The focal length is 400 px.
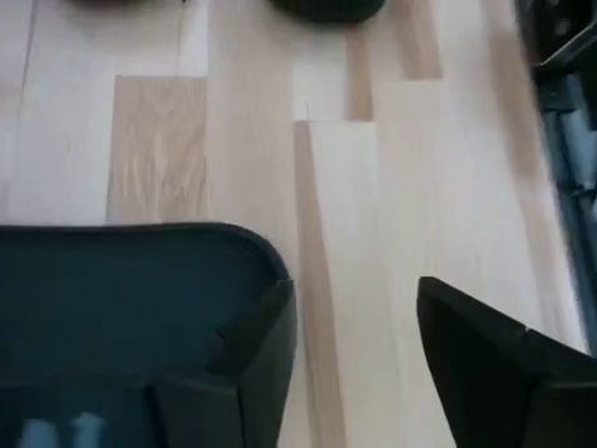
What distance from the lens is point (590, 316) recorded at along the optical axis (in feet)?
0.65

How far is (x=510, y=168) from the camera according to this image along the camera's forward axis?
0.22 metres

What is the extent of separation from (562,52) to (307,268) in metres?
0.18

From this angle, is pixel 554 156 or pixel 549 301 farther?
pixel 554 156

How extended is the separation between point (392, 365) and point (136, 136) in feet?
0.55

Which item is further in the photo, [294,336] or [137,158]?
[137,158]

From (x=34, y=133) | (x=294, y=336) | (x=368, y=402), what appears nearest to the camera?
(x=294, y=336)

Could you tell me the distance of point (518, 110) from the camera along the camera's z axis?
226mm

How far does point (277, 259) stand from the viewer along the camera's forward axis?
18.8 cm

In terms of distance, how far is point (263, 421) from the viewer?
0.231 ft

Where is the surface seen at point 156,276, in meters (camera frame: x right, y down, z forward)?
(-0.063, 0.024, 0.183)

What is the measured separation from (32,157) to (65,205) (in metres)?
0.03

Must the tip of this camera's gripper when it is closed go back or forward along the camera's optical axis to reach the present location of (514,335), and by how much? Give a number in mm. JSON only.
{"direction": "back", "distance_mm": 40}

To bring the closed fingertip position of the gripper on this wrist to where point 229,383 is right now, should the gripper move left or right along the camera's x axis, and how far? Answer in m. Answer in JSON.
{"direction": "left", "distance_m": 0.026}

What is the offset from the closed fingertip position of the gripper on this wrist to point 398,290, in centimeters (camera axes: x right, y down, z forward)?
(3.2, 1.3, 8.7)

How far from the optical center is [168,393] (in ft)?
0.12

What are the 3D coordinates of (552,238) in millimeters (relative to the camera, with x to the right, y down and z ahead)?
(137, 8, 208)

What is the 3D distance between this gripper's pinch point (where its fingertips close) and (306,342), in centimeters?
8.7

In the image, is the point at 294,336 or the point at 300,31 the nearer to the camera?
the point at 294,336

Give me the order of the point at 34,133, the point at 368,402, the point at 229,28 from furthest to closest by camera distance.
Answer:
the point at 229,28
the point at 34,133
the point at 368,402

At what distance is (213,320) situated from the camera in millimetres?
181

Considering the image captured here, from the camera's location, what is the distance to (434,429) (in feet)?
0.59

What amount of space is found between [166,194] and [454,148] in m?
0.15

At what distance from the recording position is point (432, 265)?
0.20 metres

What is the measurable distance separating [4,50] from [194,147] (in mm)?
109

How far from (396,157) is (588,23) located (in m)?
0.12

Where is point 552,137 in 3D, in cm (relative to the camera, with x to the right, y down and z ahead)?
(14.7, -5.0, 22.3)
